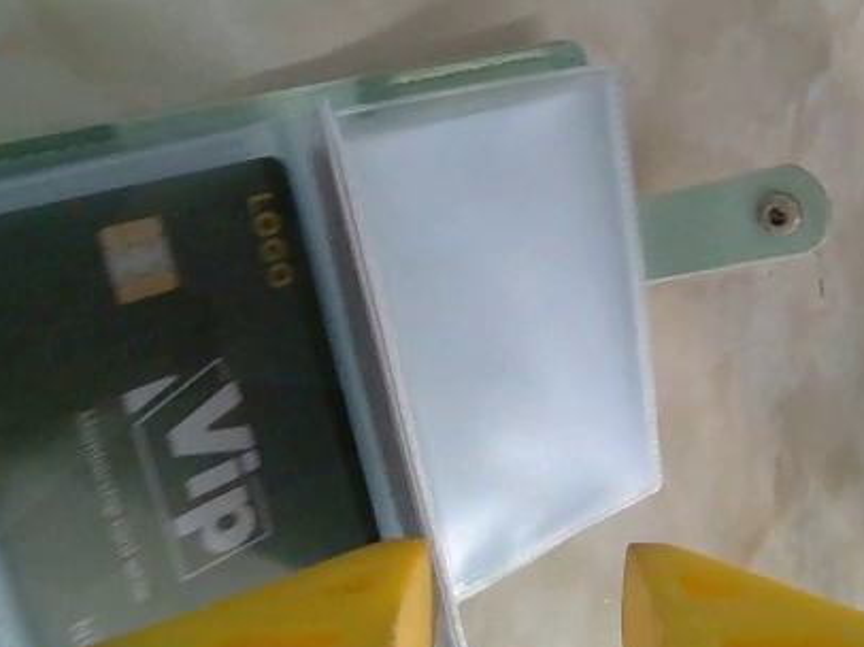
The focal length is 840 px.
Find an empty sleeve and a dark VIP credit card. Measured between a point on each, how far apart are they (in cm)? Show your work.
Empty sleeve: pixel (496, 303), depth: about 16.5 cm
Dark VIP credit card: pixel (135, 377), depth: about 11.8 cm
Difference across the image: about 5.1 cm
Depth difference = 16.5 - 11.8 = 4.7 cm
Distance = sqrt(difference across the image^2 + depth difference^2) = sqrt(5.1^2 + 4.7^2) = 6.9 cm
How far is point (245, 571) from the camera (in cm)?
13.0
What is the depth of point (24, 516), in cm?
10.9
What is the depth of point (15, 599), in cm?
10.8
